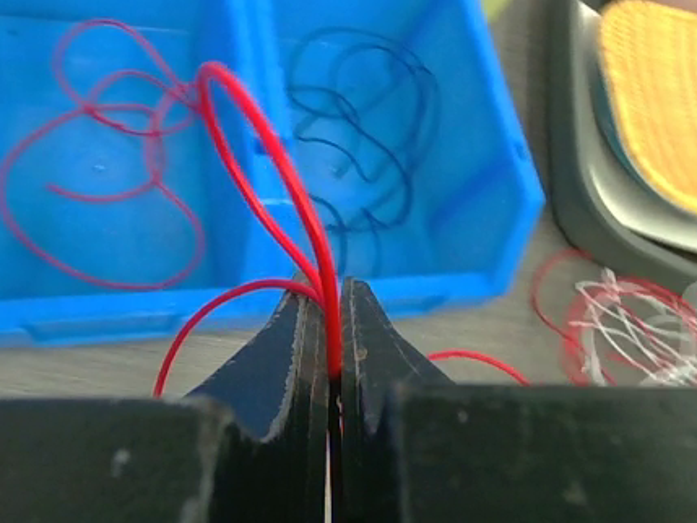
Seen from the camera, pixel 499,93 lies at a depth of 366 mm.
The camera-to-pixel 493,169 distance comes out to 370 mm.
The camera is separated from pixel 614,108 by 458 mm.
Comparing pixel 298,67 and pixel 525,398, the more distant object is pixel 298,67.
